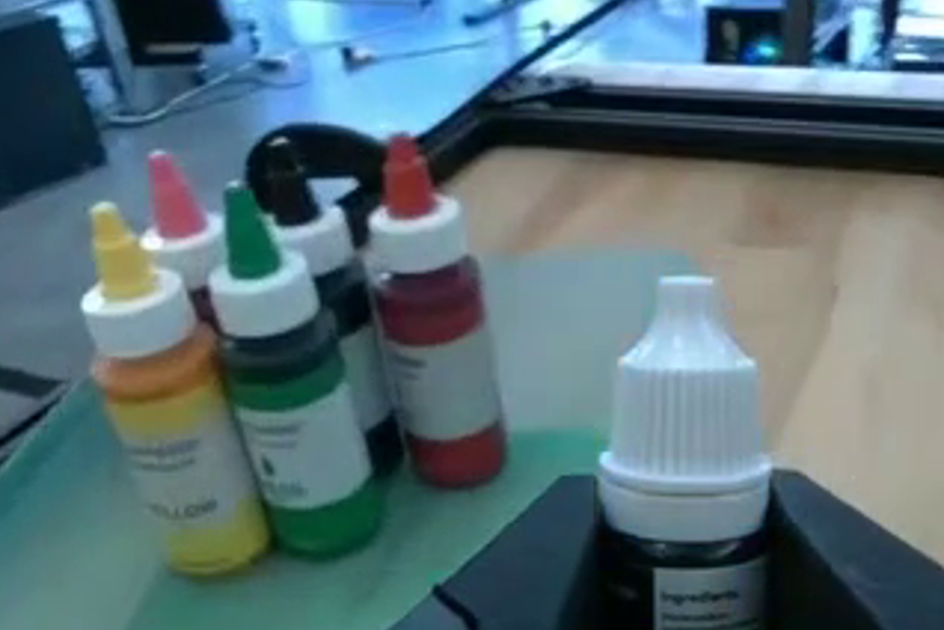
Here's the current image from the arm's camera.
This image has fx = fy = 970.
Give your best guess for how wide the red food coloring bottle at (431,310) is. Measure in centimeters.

3.2 cm

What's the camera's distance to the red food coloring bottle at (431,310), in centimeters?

29.6 cm

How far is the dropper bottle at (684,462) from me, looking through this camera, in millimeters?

93 mm

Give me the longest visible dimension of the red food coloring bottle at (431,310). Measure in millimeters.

117 mm

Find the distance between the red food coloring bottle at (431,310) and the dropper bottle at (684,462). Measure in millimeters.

213 mm

